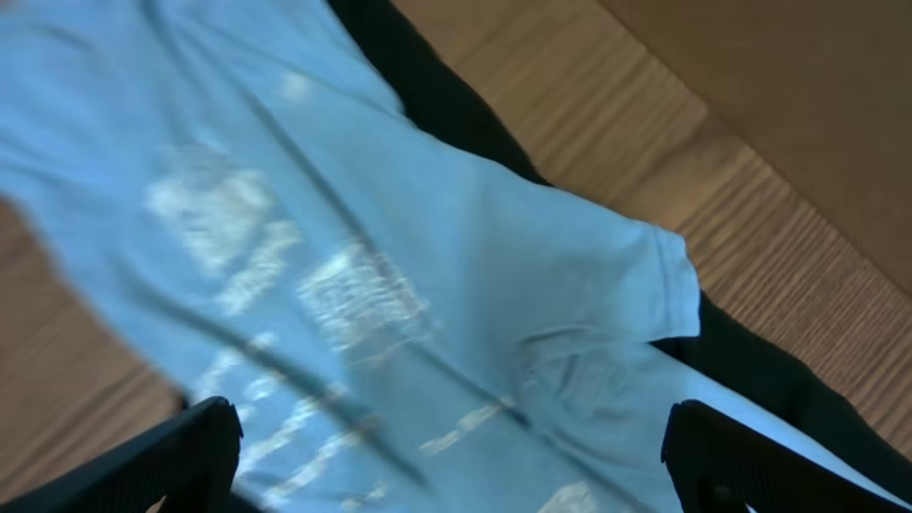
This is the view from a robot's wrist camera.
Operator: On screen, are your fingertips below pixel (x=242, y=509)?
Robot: No.
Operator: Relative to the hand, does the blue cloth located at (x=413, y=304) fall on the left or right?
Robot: Left.
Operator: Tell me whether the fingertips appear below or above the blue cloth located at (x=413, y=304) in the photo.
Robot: Below.
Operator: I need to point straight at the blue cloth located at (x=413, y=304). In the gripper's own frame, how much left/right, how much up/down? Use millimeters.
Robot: Left: 20 millimetres, down: 48 millimetres.
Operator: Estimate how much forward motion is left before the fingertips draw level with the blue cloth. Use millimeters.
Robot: 130 millimetres.
